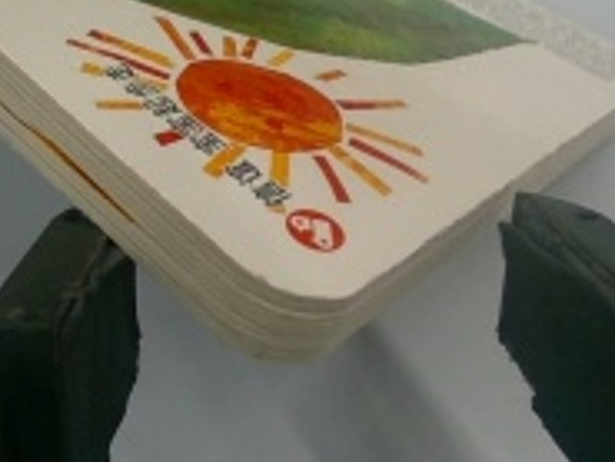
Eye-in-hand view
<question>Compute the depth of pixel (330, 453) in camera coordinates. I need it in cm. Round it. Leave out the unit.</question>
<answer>14</answer>
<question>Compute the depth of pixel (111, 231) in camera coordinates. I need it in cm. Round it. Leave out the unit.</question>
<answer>8</answer>
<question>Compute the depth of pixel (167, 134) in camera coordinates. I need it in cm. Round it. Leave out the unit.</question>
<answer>8</answer>
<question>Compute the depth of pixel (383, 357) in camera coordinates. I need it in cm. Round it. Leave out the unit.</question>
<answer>14</answer>
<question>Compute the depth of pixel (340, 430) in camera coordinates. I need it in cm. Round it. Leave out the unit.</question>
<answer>14</answer>
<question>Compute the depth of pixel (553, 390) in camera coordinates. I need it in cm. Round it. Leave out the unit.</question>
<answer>9</answer>
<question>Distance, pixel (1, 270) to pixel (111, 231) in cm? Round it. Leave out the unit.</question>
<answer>9</answer>
